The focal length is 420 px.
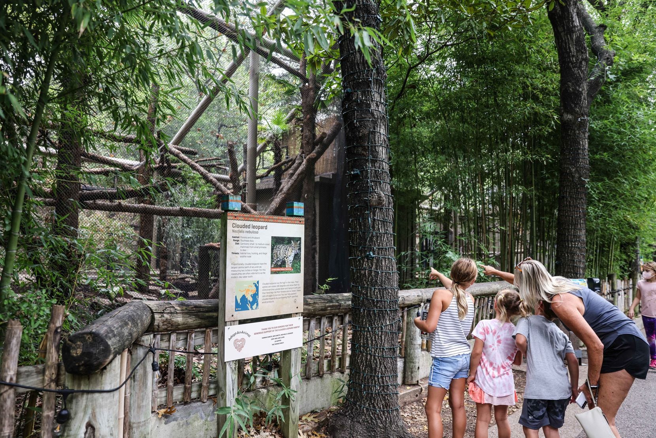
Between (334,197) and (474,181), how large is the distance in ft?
5.60

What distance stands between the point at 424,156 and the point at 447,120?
50 centimetres

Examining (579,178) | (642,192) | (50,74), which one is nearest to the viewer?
(50,74)

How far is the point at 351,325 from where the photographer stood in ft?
10.4

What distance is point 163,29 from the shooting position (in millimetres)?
2104

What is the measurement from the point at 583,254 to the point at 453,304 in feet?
8.62

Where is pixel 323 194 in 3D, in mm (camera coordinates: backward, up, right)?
(-4957, 291, -54)

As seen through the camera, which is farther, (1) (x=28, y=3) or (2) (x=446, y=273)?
(2) (x=446, y=273)

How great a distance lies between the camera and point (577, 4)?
4.33 metres

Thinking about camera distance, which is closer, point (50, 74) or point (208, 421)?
point (50, 74)

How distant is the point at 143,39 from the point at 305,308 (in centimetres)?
190

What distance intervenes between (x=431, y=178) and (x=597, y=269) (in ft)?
11.4

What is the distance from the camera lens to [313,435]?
2.79 meters

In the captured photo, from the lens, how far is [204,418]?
2.52 meters

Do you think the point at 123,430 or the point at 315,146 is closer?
the point at 123,430

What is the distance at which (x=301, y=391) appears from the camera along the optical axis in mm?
2994

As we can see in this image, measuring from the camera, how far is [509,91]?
15.1 ft

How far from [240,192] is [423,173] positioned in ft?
7.53

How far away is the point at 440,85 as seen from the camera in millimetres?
4945

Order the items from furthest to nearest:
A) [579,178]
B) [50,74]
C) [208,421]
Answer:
[579,178] → [208,421] → [50,74]

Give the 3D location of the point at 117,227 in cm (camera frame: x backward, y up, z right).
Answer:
(-349, -7, -176)

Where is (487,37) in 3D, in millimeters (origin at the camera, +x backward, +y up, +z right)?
(-4469, 1945, 1710)

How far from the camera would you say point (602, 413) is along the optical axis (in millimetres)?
2137
